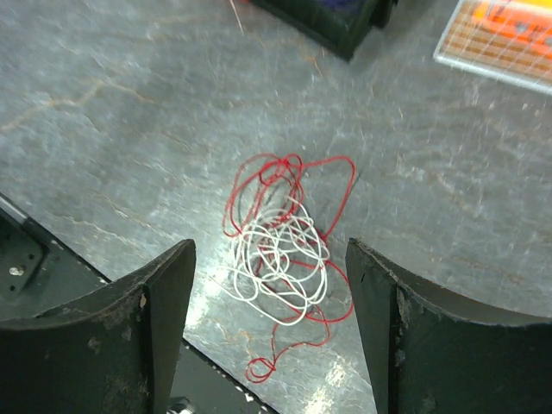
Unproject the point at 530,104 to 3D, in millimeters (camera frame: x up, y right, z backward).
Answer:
(87, 218, -283)

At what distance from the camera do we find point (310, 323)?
0.303 metres

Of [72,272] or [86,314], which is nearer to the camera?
[86,314]

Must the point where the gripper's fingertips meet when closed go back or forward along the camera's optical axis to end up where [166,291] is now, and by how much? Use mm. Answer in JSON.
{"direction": "back", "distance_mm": 41}

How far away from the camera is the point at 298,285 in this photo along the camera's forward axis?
30.9cm

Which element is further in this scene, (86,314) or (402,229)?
(402,229)

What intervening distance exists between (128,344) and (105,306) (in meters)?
0.011

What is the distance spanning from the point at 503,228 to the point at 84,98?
0.440m

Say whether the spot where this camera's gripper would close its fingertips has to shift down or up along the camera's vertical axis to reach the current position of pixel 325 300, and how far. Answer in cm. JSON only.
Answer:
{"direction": "down", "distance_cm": 6.5}

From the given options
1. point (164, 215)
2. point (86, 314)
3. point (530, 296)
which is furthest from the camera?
point (164, 215)

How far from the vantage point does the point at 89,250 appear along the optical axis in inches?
14.06

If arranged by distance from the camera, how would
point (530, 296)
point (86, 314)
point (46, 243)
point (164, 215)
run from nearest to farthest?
1. point (86, 314)
2. point (530, 296)
3. point (164, 215)
4. point (46, 243)

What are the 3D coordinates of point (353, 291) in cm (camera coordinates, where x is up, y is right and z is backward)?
(-3.5, 3.3, -13.9)

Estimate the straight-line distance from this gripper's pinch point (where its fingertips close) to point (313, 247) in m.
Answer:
0.166

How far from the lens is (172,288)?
0.115 metres

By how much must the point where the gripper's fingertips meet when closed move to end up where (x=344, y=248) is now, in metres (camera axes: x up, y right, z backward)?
(-0.019, 0.065, -0.154)

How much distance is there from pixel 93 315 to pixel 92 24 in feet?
1.403

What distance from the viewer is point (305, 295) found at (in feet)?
0.996

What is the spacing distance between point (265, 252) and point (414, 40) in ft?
0.780

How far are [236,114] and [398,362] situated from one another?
29.1 cm

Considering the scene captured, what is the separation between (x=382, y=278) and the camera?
10.1 cm

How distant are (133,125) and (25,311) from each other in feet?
0.768

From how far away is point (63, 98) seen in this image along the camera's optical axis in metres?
0.384

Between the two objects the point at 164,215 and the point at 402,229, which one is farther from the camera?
the point at 164,215

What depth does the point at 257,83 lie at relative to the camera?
0.336m

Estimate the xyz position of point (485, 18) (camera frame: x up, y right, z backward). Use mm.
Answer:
(136, 151, -240)

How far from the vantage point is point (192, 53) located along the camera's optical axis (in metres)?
0.355
